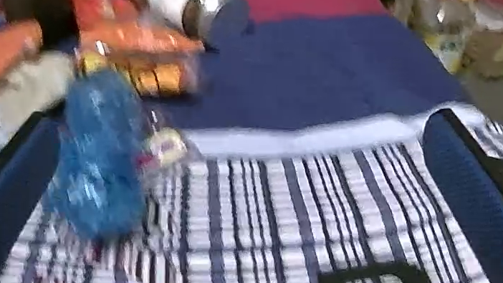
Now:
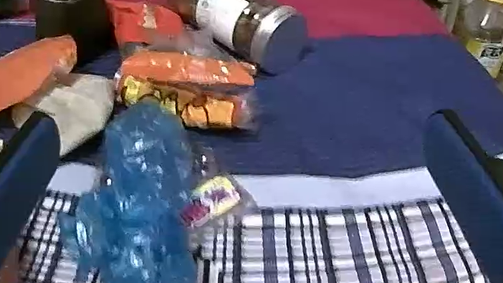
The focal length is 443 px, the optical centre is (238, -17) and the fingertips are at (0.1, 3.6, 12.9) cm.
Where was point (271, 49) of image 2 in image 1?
[216, 27]
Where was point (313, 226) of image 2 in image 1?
[254, 172]
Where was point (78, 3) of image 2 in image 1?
out of view
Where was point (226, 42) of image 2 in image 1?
[176, 24]
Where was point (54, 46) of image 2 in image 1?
[22, 29]
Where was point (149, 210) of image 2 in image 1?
[103, 151]
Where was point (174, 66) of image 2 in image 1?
[128, 40]
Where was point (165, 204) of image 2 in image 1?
[117, 147]
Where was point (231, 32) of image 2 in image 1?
[180, 15]
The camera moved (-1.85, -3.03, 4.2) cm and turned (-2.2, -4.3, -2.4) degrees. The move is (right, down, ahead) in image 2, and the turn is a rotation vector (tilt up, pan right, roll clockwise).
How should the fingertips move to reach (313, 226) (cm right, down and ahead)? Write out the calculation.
Match in image 1: (254, 172)
Lens distortion: too large to triangulate
Estimated depth ≈ 23.2 cm
Right of the camera ≈ 4.5 cm
Down from the camera ≈ 14.4 cm
Offset = (right, down, depth) - fingertips = (4.5, 14.4, 23.2) - (0.1, 3.6, 12.9) = (4.4, 10.8, 10.3) cm
Between the fingers? no
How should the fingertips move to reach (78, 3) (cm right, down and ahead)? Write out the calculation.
Match in image 1: out of view, so can't triangulate
Estimated depth ≈ 34.5 cm
Right of the camera ≈ -13.1 cm
Down from the camera ≈ 1.6 cm
Offset = (right, down, depth) - fingertips = (-13.1, 1.6, 34.5) - (0.1, 3.6, 12.9) = (-13.2, -2.0, 21.6) cm
Between the fingers? no
